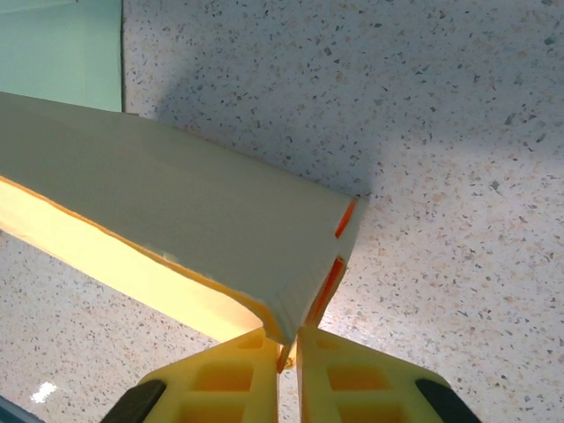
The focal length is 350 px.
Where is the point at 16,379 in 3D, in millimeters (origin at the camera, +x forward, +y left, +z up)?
(321, 251, -154)

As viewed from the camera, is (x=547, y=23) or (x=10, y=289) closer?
(x=547, y=23)

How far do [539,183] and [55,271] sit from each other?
13.48 inches

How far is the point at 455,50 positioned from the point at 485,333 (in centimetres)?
14.5

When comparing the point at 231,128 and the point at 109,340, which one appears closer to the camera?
the point at 231,128

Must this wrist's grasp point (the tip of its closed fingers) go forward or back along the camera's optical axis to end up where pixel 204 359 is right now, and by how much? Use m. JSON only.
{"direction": "back", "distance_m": 0.021}

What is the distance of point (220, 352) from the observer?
7.4 cm

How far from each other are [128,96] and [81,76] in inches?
1.81

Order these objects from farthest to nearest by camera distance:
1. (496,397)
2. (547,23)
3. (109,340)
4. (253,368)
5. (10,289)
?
1. (10,289)
2. (109,340)
3. (496,397)
4. (547,23)
5. (253,368)

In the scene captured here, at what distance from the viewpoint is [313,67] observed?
19.3 cm

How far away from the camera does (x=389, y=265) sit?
0.191 m

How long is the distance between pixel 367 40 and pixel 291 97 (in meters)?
0.050

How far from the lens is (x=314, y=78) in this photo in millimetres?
194

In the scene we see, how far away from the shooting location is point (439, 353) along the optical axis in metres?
0.188

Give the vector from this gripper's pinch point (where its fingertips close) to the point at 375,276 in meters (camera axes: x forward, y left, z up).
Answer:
(0.102, -0.051, 0.000)

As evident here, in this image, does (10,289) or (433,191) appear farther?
(10,289)

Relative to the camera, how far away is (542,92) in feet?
0.518

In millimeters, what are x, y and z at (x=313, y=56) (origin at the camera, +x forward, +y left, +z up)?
(192, -17, 89)

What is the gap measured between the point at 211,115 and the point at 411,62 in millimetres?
120

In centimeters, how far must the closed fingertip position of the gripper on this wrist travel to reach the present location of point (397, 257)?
11.5

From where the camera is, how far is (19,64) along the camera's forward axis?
27.1cm

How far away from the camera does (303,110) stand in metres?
0.198

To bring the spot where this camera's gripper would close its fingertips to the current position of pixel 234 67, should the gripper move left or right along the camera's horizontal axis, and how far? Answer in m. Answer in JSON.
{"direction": "left", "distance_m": 0.031}

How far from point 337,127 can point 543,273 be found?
12.6cm

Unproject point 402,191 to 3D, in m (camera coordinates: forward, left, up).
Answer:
(0.185, -0.064, 0.013)

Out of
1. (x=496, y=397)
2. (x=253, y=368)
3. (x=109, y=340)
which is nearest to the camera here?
(x=253, y=368)

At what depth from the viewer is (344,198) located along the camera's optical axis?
0.185 meters
